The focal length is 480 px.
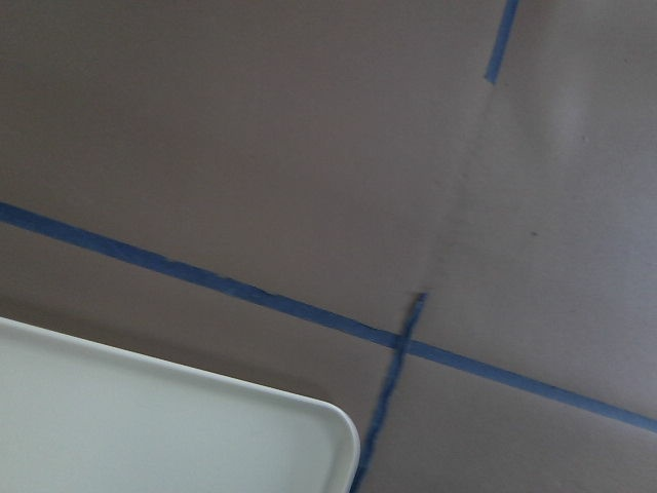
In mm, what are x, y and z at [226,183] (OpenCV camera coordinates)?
(-63, -40, 293)

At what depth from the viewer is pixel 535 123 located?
0.371 m

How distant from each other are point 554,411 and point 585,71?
274 mm

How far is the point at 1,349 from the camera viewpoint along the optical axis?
25.0 cm

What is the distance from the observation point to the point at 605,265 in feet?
1.281

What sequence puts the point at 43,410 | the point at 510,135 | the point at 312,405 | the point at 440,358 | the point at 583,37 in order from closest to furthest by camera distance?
1. the point at 43,410
2. the point at 312,405
3. the point at 440,358
4. the point at 510,135
5. the point at 583,37

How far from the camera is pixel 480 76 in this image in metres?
0.356

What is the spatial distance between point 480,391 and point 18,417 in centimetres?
29.2

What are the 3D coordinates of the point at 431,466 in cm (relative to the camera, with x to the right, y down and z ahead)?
(7.2, 15.2, 33.3)

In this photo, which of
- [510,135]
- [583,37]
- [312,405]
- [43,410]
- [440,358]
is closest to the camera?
[43,410]

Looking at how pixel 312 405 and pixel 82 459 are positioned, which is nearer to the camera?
pixel 82 459

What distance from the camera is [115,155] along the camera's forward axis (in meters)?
0.273

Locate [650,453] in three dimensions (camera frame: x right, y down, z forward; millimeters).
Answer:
(273, 173, 402)

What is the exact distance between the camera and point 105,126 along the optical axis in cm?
27.2

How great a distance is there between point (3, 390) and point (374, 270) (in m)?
0.223

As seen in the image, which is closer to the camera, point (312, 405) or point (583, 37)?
point (312, 405)

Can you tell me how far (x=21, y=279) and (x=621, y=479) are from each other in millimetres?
462

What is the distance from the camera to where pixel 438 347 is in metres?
0.338

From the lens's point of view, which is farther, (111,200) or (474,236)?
(474,236)

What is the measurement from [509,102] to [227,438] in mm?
310

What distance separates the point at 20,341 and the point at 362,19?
0.288 meters

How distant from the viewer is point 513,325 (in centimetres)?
35.9

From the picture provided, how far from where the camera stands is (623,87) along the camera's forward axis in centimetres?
40.3
